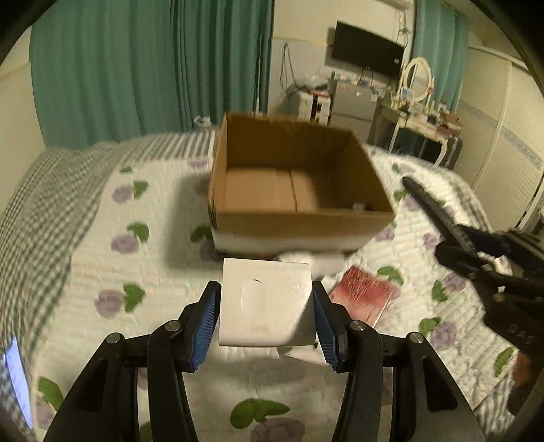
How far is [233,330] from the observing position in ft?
0.300

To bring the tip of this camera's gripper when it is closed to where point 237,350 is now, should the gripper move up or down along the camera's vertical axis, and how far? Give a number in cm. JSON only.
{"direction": "down", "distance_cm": 8.3}

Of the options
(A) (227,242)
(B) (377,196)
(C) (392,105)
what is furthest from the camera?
(C) (392,105)

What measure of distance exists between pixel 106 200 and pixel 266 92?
6.397ft

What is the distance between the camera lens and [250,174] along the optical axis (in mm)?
361

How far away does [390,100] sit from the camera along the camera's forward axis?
1425 millimetres

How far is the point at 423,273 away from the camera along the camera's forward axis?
266mm

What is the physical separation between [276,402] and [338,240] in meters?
0.195

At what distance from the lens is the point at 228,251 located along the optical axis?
0.257 meters

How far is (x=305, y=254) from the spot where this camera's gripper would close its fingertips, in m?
0.125

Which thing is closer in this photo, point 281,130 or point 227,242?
point 227,242

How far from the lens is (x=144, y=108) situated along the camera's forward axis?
46.25 inches

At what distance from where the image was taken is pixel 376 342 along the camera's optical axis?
6.1 centimetres

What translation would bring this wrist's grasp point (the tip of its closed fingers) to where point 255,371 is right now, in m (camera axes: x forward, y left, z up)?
(0.040, 0.008, -0.100)

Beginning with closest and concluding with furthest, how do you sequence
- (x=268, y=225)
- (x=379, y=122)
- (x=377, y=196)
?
(x=268, y=225) → (x=377, y=196) → (x=379, y=122)

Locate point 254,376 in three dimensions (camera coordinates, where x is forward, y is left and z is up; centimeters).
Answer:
(16.7, 0.9, -13.8)

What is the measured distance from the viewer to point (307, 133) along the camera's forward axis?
315mm

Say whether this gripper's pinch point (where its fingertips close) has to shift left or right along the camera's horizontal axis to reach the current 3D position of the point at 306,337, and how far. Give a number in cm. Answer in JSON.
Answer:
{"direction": "right", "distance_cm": 2.1}

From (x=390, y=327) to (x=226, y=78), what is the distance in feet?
7.254

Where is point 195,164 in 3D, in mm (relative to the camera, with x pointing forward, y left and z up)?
(378, 133, 134)

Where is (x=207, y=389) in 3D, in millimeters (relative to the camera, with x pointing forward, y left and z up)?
(152, 54, -149)

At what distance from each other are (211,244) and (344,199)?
9.06 inches

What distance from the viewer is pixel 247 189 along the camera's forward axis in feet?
1.126

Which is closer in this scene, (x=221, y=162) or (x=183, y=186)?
(x=221, y=162)

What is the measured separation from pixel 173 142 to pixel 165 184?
0.175 m

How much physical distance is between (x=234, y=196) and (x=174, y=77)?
6.755 feet
